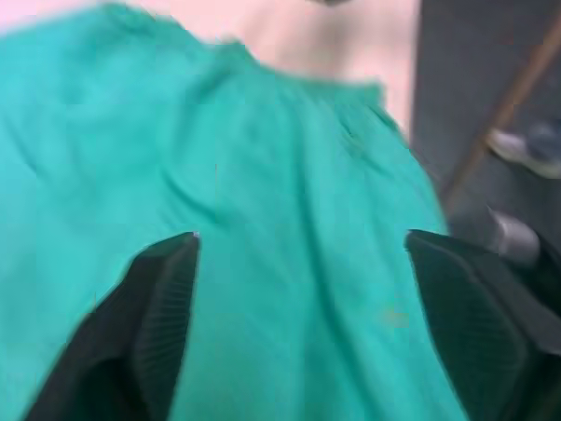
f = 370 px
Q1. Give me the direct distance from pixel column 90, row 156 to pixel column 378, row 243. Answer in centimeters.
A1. about 19.2 cm

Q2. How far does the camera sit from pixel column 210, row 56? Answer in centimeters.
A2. about 30.3 cm

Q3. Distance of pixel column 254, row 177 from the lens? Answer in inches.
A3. about 9.4 in

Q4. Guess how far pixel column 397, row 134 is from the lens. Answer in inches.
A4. about 10.5 in

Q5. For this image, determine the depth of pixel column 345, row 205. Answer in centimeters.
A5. about 22.2 cm

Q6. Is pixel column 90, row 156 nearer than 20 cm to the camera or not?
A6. no

